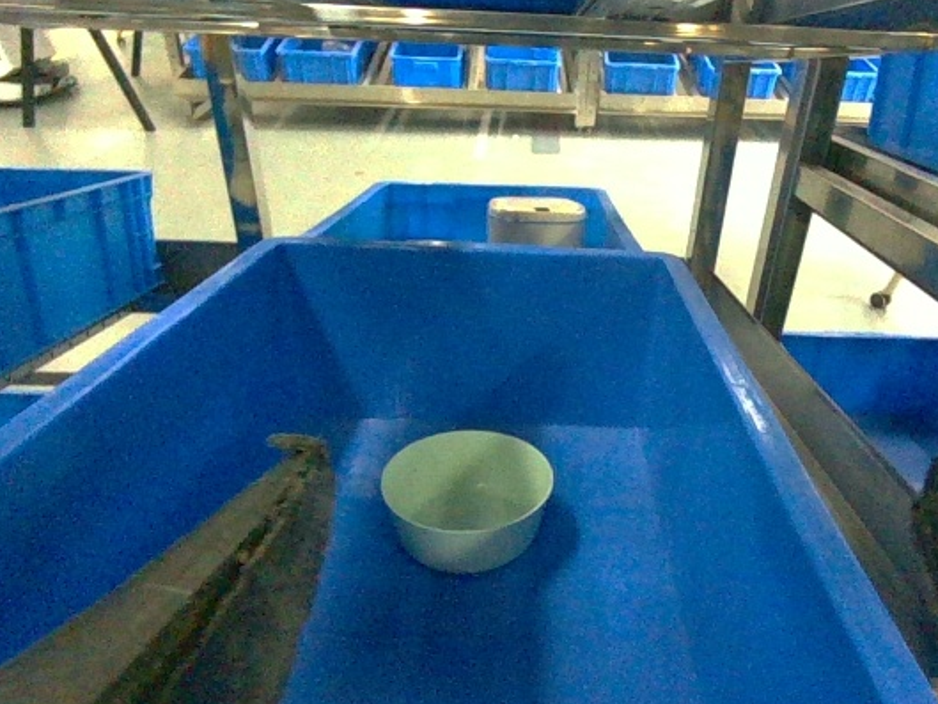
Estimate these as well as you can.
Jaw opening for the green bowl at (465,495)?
The real-world width of the green bowl at (465,495) is close to 0.112 metres.
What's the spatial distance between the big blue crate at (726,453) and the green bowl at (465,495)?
The actual distance between the big blue crate at (726,453) and the green bowl at (465,495) is close to 0.237 metres.
